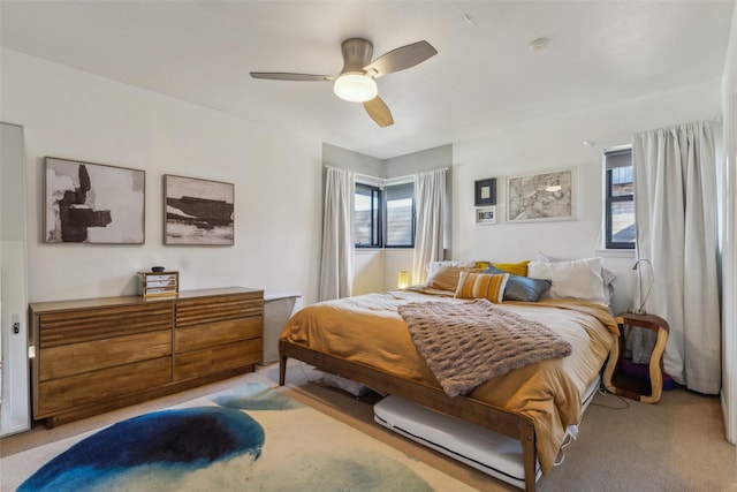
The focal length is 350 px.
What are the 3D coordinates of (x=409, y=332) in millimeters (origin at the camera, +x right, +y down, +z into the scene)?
(254, 537, 2146)

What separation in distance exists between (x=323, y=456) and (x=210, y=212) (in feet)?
8.26

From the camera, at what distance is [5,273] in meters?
2.20

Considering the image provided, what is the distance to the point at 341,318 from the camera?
2543 mm

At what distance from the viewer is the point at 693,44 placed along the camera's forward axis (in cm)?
233

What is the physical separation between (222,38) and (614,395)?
153 inches

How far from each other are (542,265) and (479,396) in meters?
2.04

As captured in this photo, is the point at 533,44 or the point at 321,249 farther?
the point at 321,249

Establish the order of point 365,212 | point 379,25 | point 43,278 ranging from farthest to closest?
point 365,212 → point 43,278 → point 379,25

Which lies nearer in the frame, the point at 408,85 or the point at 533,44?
the point at 533,44

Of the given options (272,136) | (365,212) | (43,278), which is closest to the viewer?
(43,278)

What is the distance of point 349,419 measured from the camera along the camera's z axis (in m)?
2.35

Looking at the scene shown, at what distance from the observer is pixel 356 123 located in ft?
12.6

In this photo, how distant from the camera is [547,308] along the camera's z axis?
109 inches

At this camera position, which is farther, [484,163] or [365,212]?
[365,212]

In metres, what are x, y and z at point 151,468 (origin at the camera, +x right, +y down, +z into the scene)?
(-1.14, 1.17, 1.81)

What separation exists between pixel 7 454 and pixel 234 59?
282cm

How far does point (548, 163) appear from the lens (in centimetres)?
373

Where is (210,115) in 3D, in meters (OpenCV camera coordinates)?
(-1.58, -1.30, 3.44)

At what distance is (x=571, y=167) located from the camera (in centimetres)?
356

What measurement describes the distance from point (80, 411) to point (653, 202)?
473 centimetres

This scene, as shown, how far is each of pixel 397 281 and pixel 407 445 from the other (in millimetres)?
3157

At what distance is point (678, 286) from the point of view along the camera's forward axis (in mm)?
2863
